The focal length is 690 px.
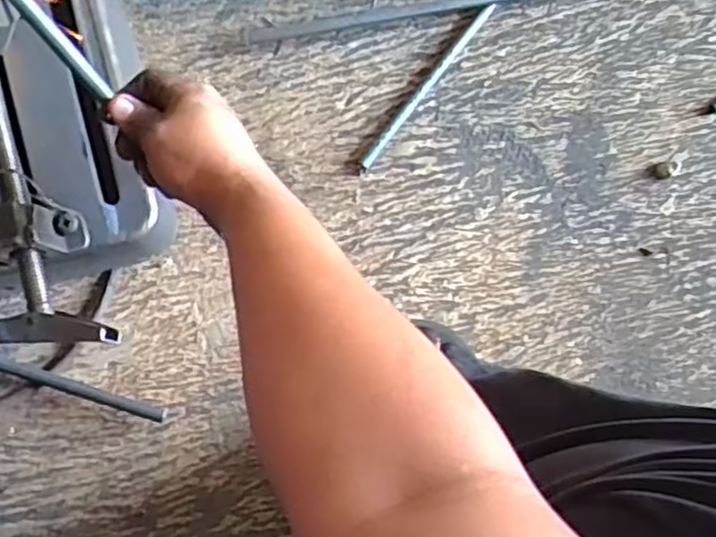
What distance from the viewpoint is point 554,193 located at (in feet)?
2.225

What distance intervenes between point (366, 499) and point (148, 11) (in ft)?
1.790

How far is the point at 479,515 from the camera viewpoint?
23.9cm

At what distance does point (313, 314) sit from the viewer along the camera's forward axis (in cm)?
32.6

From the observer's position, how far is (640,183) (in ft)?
2.251

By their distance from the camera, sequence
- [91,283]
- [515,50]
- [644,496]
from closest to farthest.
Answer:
[644,496] < [91,283] < [515,50]

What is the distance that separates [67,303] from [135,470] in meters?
0.157

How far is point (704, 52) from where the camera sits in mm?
706

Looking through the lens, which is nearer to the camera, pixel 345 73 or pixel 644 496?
pixel 644 496

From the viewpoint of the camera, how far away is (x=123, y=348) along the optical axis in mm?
624

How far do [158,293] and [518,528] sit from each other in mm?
467

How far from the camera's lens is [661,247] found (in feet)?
2.229

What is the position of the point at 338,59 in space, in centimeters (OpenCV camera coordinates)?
(-1.8, -20.2, 67.1)

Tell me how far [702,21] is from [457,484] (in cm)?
65.7

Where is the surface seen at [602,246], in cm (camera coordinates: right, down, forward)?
(24.4, -2.2, 67.4)

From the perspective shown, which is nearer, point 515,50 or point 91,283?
point 91,283

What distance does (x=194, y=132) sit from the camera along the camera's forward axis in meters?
0.419

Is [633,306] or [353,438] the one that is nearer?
[353,438]

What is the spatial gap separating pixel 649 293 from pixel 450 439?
480mm

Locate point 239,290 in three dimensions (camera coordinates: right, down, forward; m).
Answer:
(-0.064, 0.012, 0.381)

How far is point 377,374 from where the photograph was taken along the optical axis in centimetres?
29.6

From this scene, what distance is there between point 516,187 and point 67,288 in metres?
0.424

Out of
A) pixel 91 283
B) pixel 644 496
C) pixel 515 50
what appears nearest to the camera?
pixel 644 496
